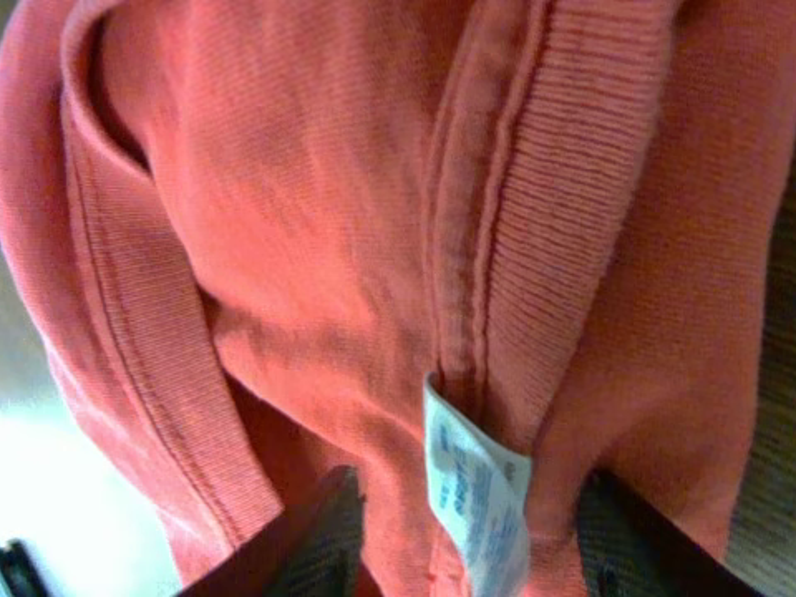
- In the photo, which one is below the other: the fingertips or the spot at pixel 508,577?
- In the photo, the spot at pixel 508,577 is below the fingertips.
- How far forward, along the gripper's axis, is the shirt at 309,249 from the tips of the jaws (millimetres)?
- Around 23 millimetres to go.
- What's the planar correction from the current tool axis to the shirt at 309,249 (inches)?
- The gripper should go 1.2 inches left and 1.5 inches up.
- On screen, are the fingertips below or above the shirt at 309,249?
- In the camera image, the fingertips are below the shirt at 309,249.
